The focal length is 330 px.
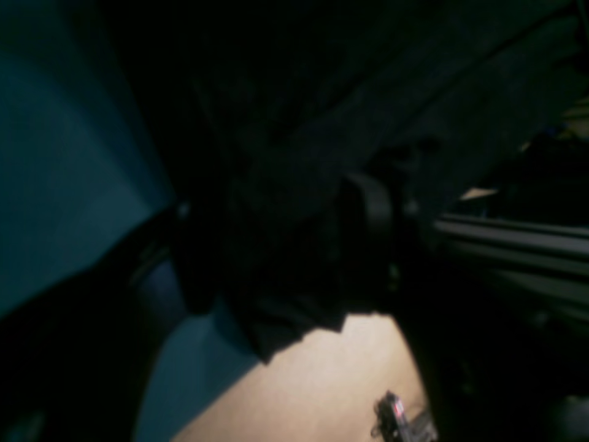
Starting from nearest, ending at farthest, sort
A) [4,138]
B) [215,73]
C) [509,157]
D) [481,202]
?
[4,138]
[215,73]
[509,157]
[481,202]

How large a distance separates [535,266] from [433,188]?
16.4 centimetres

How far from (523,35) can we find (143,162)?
0.335 m

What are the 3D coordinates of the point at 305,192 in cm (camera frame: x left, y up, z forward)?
(-0.5, 1.4, 16.8)

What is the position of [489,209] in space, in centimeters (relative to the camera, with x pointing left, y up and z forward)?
(-65.4, 3.7, 111.6)

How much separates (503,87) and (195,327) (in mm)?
301

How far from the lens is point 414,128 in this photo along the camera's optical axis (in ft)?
0.711

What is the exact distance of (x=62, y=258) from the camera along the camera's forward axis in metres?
0.124

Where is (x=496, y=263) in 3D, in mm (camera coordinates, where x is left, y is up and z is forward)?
(-203, -43, 336)

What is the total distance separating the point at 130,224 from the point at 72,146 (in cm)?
3.5

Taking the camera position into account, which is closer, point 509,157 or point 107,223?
point 107,223

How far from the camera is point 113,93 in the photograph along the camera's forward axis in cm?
12.7

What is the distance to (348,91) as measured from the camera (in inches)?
7.36

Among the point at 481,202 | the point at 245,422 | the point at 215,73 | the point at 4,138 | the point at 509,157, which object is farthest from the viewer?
the point at 481,202

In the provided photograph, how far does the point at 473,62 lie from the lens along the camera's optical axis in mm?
254

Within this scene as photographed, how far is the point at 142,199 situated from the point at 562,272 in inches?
13.54

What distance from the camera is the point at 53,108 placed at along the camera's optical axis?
117 mm

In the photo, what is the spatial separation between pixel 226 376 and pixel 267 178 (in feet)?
0.336

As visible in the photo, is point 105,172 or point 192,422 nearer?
point 105,172

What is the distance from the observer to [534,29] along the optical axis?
0.299m

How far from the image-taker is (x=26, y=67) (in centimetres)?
11.1

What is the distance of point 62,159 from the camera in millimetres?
120
